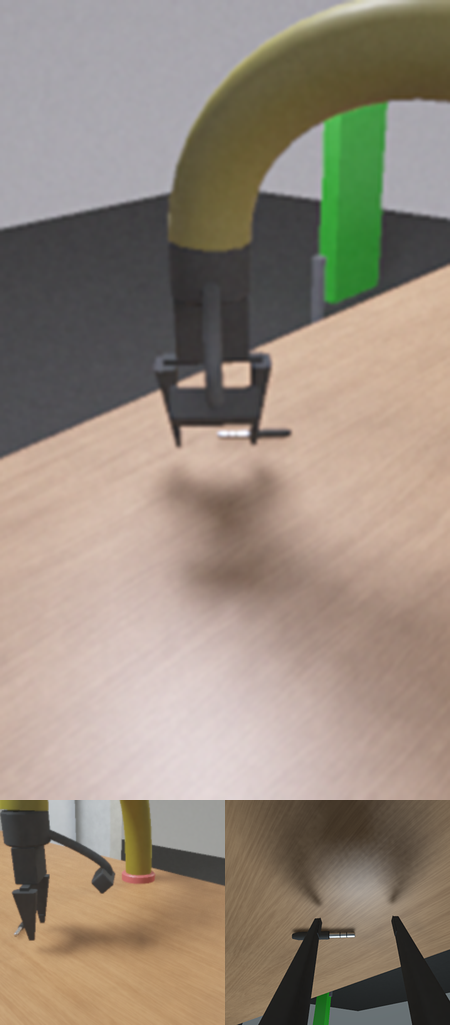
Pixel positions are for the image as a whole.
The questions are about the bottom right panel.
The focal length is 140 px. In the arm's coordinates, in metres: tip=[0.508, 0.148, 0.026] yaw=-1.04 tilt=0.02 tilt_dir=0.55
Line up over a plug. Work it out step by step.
Plug: at (324, 935)
Where the gripper would land: (356, 907)
Error right in the image ≈ -0.037 m
Error up in the image ≈ -0.035 m
Image right, in the arm's axes = (cos(yaw), sin(yaw)) = (cos(-1.04), sin(-1.04)) = (0.506, -0.862)
Image up, in the arm's axes = (-sin(yaw), cos(yaw)) = (0.862, 0.506)
Move = error right × image right + error up × image up = -0.037 × (0.506, -0.862) + (-0.035) × (0.862, 0.506) = (-0.049, 0.014) m
Goal = tip + move = (0.508, 0.148) + (-0.049, 0.014) = (0.459, 0.162) m
Distance to move = √((-0.049)² + 0.014²) = 0.051 m
Lined up before moving (within 0.02 m)? 0.051 ≥ 0.02, so no
